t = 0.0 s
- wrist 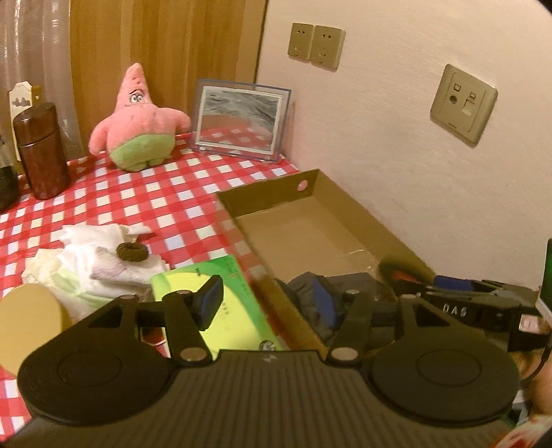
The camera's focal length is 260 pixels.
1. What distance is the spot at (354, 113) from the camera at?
Looking through the camera, the spot at (354, 113) is about 411 mm away.
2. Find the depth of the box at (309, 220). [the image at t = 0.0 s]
Looking through the camera, the box at (309, 220) is about 452 mm away.
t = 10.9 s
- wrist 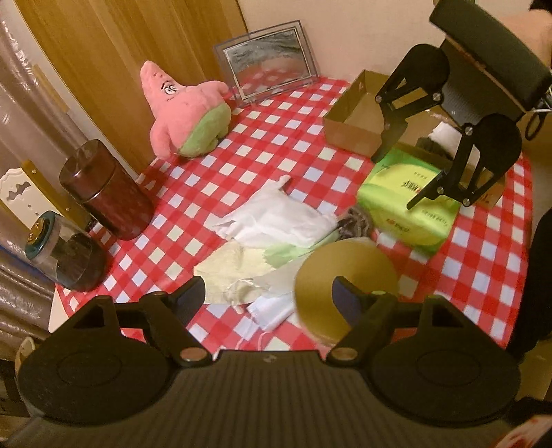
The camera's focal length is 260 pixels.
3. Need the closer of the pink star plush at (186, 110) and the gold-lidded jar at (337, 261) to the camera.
Of the pink star plush at (186, 110) and the gold-lidded jar at (337, 261), the lower depth value goes to the gold-lidded jar.
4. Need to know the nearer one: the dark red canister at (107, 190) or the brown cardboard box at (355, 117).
Comparing the dark red canister at (107, 190) with the brown cardboard box at (355, 117), the nearer to the camera is the dark red canister.
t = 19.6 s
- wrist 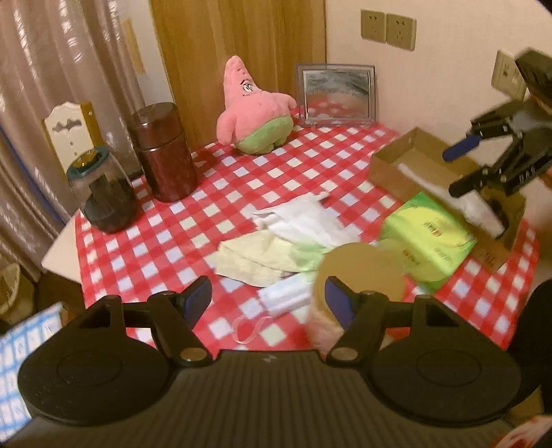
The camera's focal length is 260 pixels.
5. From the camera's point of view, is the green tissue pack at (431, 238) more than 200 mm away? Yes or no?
yes
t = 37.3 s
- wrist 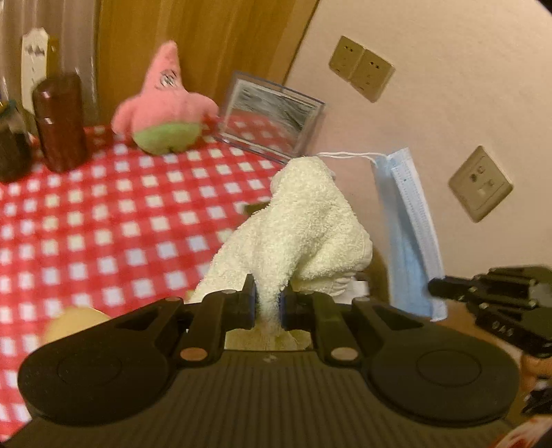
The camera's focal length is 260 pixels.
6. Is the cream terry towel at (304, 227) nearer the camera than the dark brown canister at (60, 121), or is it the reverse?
When the cream terry towel at (304, 227) and the dark brown canister at (60, 121) are compared by distance to the camera, the closer is the cream terry towel.
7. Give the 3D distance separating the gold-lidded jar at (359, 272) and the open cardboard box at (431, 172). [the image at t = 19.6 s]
A straight line from the gold-lidded jar at (359, 272) to the open cardboard box at (431, 172) would be 419 mm long.
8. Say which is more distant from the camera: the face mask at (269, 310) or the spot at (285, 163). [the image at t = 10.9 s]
For the face mask at (269, 310) versus the spot at (285, 163), the deeper object is the spot at (285, 163).
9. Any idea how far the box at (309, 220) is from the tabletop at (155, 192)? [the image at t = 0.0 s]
The straight-line distance between the box at (309, 220) and the tabletop at (155, 192) is 293 mm.
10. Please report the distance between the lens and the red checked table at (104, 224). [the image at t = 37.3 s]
The range from the camera to the red checked table at (104, 224) is 375 mm.
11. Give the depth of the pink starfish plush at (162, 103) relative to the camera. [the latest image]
Along the camera's viewing axis, the pink starfish plush at (162, 103) is 426 mm out.
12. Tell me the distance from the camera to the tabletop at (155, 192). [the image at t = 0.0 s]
Relative to the camera, the tabletop at (155, 192) sits at a depth of 457 mm.
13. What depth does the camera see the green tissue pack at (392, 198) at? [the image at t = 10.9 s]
From the look of it, the green tissue pack at (392, 198) is 281 mm from the camera.
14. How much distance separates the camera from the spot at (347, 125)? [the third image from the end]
The distance from the camera to the spot at (347, 125) is 382 mm.
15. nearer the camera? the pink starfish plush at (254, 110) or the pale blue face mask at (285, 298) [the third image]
Checking the pink starfish plush at (254, 110) against the pale blue face mask at (285, 298), the one with less depth is the pale blue face mask.
